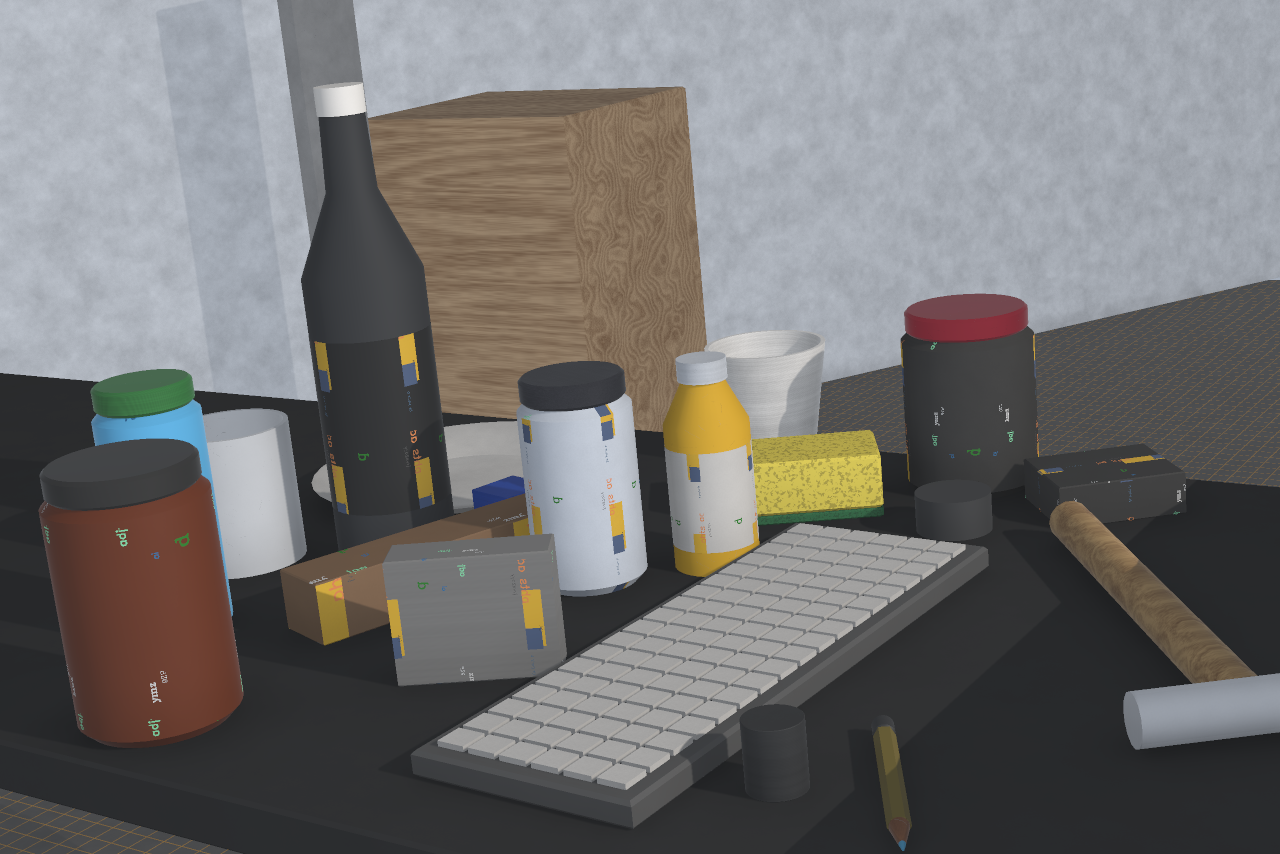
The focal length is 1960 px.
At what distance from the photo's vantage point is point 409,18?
4.130 m

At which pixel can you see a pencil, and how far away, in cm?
[891, 779], 86.7 cm

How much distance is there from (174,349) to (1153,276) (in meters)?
2.641

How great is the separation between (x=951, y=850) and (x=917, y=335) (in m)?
0.493

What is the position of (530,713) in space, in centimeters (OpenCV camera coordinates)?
(-5.3, 14.0, 95.6)

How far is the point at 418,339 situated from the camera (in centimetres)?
120.2

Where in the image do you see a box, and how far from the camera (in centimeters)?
(1108,483), 118.8 centimeters

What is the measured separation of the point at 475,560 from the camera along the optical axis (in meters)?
1.026

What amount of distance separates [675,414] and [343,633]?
0.231 metres

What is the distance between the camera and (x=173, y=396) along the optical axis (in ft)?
3.632

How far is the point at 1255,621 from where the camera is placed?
102.7cm

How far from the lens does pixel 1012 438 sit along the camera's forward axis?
49.22 inches

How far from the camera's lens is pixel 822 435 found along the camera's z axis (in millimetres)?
1291

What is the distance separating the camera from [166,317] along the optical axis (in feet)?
13.158

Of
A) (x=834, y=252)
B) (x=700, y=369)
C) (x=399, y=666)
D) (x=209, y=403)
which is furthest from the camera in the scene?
(x=834, y=252)

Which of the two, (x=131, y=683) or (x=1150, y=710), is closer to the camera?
(x=1150, y=710)

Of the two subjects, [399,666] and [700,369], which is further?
[700,369]

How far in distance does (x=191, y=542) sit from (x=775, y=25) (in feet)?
12.259

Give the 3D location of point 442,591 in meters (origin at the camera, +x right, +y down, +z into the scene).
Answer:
(-0.104, 0.087, 1.032)
